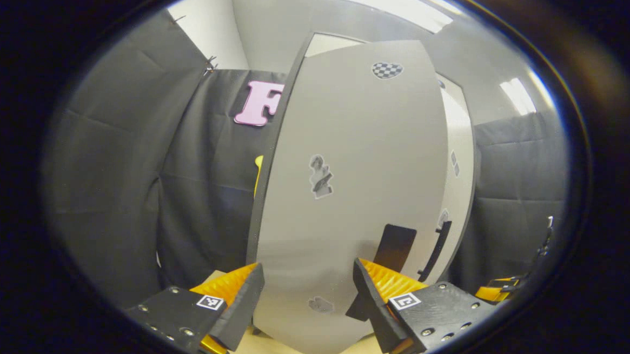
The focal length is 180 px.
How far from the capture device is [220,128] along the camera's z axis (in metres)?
0.784

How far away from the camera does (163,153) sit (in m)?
0.645

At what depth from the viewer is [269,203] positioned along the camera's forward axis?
283 millimetres

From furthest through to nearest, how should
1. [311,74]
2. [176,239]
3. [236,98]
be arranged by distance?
[236,98] → [176,239] → [311,74]

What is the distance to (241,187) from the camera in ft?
2.559

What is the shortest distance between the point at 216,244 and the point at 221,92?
3.223 ft

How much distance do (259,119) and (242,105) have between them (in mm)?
158

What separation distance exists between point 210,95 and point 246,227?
881mm

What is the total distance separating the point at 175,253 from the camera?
2.061 ft

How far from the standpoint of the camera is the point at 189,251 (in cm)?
67.0

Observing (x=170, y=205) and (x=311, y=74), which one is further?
(x=170, y=205)

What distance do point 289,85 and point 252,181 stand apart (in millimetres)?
598

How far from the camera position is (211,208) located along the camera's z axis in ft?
2.410

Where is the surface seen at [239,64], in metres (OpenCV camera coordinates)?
(-0.972, -1.715, 1.660)

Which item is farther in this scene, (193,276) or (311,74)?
(193,276)

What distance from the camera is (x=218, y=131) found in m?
0.780

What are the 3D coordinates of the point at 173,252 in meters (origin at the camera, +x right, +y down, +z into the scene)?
(-0.774, 0.479, 0.624)

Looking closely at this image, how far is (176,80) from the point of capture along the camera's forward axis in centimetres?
57.4

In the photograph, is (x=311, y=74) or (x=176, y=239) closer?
(x=311, y=74)

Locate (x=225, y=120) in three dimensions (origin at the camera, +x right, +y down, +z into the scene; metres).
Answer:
(-0.477, -0.345, 0.792)

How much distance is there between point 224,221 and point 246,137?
1.621 feet

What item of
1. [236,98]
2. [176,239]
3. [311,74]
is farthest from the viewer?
[236,98]

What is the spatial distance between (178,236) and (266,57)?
2.525 metres
